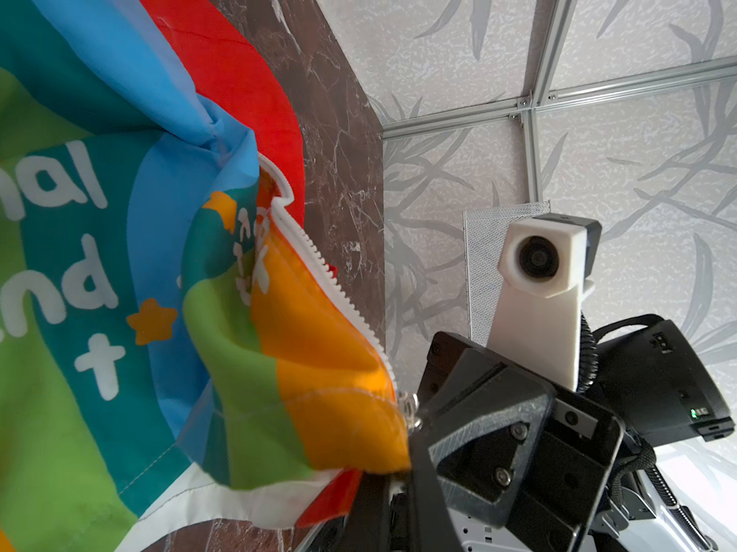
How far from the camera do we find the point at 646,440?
0.182 m

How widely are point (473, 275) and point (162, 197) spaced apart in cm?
59.3

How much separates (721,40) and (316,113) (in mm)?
813

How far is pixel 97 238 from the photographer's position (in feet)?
0.518

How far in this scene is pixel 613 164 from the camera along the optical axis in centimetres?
68.0

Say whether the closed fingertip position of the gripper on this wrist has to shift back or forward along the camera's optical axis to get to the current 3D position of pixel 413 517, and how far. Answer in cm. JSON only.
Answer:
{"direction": "back", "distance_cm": 3.2}

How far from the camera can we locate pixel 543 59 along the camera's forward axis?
1.930ft

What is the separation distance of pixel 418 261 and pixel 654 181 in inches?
22.08

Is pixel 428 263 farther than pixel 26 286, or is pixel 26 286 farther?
pixel 428 263

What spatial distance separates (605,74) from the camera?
65.7cm

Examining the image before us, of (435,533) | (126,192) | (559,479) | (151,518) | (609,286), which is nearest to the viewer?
(435,533)

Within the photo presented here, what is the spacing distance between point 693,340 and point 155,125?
3.045 ft

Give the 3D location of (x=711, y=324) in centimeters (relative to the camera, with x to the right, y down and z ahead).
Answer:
(71.5, 9.4, 58.9)

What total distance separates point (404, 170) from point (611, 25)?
49.8 cm

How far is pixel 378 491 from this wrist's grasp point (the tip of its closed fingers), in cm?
2.5

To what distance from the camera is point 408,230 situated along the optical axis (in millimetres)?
831

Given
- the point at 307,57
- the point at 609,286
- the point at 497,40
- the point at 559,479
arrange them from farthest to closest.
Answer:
the point at 609,286, the point at 497,40, the point at 307,57, the point at 559,479

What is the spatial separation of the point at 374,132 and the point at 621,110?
0.585m

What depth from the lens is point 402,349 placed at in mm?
803

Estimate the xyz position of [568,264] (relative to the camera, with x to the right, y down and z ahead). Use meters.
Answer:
(0.091, -0.005, 0.134)

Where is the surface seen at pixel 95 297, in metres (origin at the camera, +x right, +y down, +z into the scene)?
(-0.126, 0.009, 0.154)

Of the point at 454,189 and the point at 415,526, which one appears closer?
the point at 415,526

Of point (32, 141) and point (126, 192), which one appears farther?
point (126, 192)

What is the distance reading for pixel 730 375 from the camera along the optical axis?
57.1 centimetres

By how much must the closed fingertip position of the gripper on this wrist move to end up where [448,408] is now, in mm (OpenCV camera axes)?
(26, -1, 29)

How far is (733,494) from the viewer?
553 mm

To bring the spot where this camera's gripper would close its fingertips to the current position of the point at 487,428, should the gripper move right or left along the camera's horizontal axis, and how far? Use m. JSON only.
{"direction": "right", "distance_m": 0.042}
